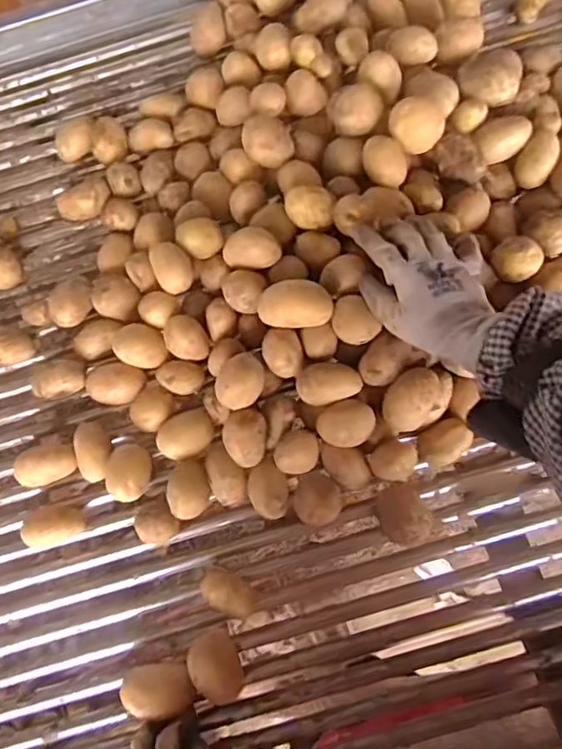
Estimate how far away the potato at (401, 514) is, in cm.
57.9
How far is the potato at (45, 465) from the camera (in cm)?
63.2
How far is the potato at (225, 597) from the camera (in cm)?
58.9
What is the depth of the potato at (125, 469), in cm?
62.2
